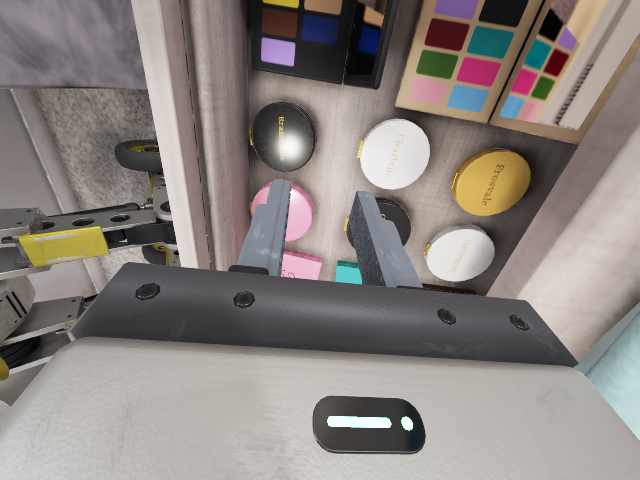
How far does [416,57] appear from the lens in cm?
20.3

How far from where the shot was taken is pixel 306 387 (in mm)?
46

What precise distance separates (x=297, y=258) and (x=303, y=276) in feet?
0.090

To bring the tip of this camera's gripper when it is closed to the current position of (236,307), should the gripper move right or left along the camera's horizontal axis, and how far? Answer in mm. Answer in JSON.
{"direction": "left", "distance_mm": 19}

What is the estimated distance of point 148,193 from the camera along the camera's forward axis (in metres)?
1.047

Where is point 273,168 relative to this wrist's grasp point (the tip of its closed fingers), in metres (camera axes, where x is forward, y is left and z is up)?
(0.104, 0.047, 0.048)

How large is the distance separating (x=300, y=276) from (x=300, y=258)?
2.7cm

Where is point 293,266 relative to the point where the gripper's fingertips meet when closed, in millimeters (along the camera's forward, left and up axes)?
(166, 33, -56)

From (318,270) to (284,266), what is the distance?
43mm

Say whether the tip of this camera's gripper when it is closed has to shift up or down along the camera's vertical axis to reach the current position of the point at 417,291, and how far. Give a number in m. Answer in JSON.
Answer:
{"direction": "down", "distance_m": 0.037}

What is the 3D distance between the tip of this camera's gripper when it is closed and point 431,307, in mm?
97

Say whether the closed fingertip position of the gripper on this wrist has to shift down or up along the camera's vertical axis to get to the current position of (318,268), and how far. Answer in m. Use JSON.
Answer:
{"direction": "down", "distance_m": 0.058}

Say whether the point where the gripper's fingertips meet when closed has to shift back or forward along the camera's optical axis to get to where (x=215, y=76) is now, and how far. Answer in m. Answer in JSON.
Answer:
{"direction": "forward", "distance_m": 0.031}

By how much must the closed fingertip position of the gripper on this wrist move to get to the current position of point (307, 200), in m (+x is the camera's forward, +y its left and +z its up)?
(0.119, 0.014, 0.018)

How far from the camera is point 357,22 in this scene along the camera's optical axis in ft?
0.608

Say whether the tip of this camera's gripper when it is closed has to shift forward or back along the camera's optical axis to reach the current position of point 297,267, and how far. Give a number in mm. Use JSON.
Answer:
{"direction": "forward", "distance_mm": 166}

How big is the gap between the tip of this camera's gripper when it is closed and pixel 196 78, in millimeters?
121

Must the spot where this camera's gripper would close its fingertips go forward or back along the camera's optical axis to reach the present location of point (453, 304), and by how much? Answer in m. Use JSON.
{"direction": "back", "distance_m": 0.082}

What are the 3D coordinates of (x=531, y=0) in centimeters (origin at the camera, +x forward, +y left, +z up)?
(17.9, -14.7, 16.6)

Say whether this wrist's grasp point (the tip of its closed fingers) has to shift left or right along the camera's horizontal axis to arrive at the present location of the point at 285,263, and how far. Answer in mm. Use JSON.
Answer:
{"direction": "left", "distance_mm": 43}
